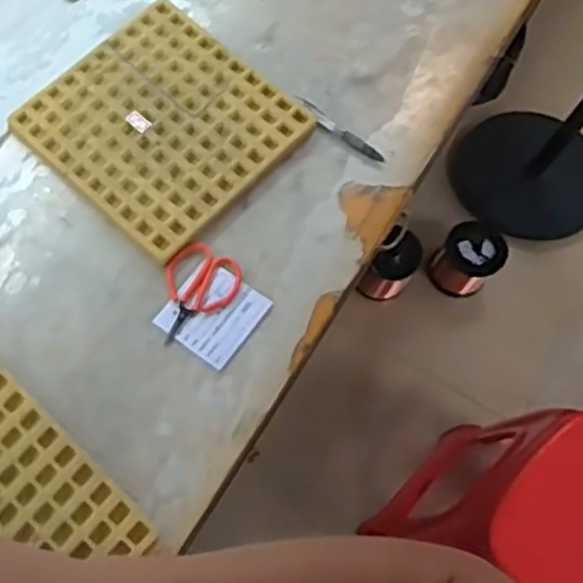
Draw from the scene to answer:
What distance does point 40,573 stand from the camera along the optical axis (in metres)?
0.368

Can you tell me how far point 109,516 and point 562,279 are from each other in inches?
57.66

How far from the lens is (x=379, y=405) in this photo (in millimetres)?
1592

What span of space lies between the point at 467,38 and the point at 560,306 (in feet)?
3.441

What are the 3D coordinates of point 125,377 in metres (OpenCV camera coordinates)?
(-0.170, 0.088, 0.712)

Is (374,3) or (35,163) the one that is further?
(374,3)

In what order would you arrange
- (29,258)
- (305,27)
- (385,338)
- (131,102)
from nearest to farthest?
(29,258), (131,102), (305,27), (385,338)

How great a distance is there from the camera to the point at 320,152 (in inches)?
33.55

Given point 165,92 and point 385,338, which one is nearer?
point 165,92

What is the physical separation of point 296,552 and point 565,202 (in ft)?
5.025

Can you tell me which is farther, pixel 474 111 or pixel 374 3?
pixel 474 111

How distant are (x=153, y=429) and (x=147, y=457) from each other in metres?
0.028

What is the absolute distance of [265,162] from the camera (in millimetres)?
823

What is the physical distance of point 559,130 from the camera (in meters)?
1.617

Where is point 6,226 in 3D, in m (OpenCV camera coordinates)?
(-0.319, -0.073, 0.768)

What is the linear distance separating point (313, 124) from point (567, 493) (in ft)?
2.002

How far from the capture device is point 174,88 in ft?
2.785

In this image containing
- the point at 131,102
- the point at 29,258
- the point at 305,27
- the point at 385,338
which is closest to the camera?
the point at 29,258

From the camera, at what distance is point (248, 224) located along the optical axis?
0.818 metres

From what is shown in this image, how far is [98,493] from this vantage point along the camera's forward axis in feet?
2.158

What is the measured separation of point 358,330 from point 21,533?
1074mm

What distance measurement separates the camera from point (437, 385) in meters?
1.597

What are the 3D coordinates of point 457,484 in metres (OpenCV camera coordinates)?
(0.287, 0.342, 1.315)
